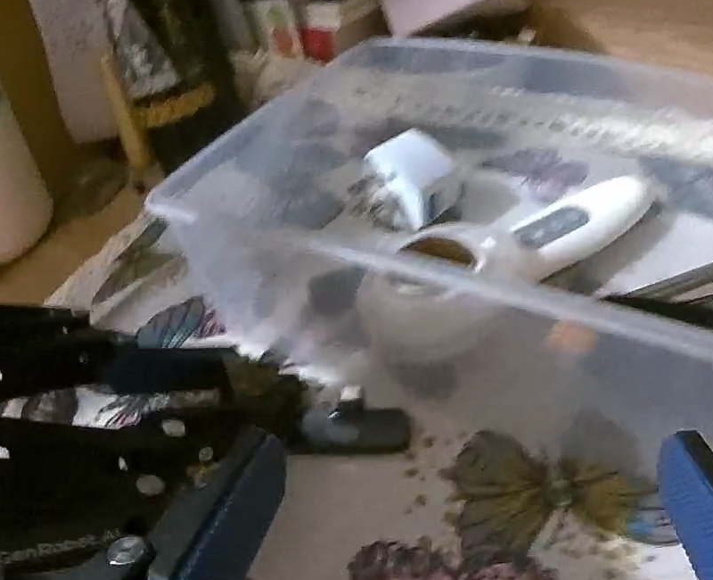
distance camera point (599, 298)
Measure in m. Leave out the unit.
0.21
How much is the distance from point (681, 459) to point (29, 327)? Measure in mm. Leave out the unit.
205
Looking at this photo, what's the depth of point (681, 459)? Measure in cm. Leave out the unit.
9
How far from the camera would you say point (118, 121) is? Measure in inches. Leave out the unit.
16
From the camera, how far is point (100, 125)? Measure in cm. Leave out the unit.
43
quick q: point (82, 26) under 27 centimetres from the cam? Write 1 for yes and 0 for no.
0
